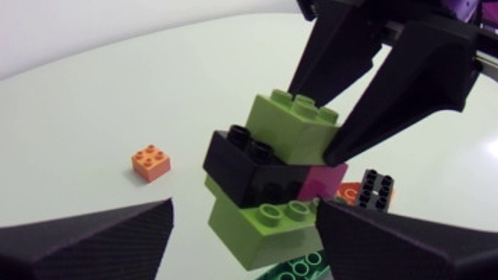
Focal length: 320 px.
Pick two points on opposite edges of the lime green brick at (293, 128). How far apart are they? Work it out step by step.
Physical size ~ 3.5 cm
Endpoints: (252, 110), (328, 144)
Size in pixels = sqrt((328 - 252)**2 + (144 - 110)**2) = 83 px
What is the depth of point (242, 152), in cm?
11.9
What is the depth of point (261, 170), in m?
0.115
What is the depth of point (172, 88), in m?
0.499
